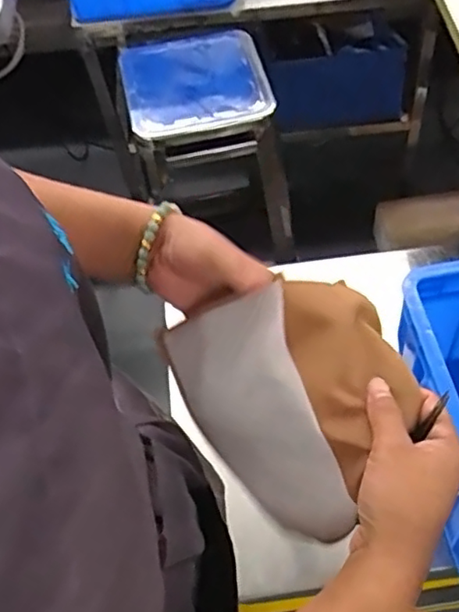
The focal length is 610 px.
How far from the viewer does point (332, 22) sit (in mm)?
1769

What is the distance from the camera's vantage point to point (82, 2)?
138.9cm

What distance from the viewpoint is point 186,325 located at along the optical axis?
450 millimetres

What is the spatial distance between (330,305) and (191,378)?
0.12 metres

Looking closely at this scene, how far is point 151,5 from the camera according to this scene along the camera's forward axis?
141.8 cm

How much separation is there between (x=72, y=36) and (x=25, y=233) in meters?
2.00

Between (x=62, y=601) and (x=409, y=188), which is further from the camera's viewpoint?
(x=409, y=188)

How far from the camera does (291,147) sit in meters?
1.83

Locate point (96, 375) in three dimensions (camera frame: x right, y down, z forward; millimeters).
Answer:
(-52, 30, 248)

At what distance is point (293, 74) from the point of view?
65.55 inches

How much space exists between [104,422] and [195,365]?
0.21 m

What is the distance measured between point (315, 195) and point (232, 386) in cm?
156.0

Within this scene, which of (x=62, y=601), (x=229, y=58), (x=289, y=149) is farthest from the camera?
(x=289, y=149)

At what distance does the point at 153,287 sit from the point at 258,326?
9.9 cm

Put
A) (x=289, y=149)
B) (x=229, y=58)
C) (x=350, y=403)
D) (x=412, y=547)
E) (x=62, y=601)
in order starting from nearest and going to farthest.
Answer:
(x=62, y=601) → (x=412, y=547) → (x=350, y=403) → (x=229, y=58) → (x=289, y=149)

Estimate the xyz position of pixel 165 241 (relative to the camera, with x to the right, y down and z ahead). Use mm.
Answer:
(-41, -40, 433)

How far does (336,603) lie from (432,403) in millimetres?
141

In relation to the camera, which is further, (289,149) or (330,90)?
(289,149)

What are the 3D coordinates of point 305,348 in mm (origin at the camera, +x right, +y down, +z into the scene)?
(52, 30, 402)

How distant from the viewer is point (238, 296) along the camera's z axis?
0.41m

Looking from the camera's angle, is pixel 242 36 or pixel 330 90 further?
pixel 330 90

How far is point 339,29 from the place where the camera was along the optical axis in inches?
69.17

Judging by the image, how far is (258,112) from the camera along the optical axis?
1254mm
